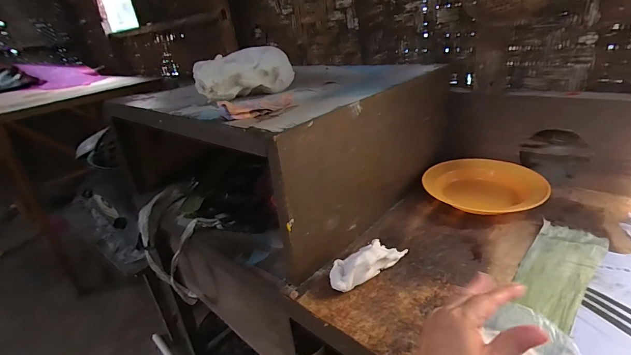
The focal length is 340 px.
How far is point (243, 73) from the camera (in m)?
0.613
